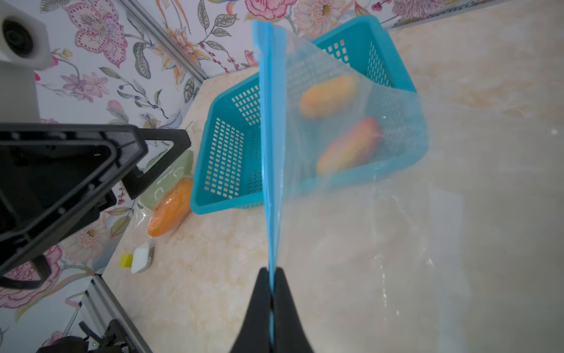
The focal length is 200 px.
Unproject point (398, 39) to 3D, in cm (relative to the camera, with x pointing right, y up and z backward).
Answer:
(24.5, 24.1, -39.2)

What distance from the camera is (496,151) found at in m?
0.24

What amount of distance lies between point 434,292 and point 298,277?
16.1 cm

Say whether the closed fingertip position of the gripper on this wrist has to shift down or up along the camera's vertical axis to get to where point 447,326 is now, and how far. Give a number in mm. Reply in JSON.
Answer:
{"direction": "down", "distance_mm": 103}

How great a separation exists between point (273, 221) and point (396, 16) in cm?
52.4

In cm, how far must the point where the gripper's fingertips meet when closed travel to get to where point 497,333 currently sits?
25.2

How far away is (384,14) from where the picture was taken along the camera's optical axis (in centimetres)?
41.7

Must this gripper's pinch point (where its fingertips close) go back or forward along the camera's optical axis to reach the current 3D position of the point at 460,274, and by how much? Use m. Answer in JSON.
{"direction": "forward", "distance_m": 0.122}

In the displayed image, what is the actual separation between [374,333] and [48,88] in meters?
0.83

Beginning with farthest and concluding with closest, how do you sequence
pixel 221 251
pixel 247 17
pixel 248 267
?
pixel 247 17 > pixel 221 251 > pixel 248 267

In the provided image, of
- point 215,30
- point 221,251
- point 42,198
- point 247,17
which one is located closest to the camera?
point 42,198

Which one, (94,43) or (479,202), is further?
(94,43)

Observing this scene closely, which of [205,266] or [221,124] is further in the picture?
[221,124]

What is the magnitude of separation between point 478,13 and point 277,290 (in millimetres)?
511

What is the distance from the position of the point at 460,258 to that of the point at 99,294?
31.67 inches

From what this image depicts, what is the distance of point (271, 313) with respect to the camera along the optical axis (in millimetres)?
70

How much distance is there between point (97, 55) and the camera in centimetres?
56.0

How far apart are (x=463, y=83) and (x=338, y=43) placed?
0.651 feet

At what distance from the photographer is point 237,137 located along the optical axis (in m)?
0.47

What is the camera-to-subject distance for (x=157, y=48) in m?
0.68

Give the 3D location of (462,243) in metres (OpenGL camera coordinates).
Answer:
(0.215, -0.080, -0.226)

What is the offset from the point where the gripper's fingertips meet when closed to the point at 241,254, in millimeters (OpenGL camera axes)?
(-66, -99, -278)

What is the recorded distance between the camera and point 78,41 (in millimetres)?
528

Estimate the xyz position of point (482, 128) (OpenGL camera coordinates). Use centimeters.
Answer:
(27.5, 5.0, -26.1)

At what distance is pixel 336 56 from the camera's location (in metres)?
0.36

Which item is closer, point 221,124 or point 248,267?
point 248,267

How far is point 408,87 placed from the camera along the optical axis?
22.4 cm
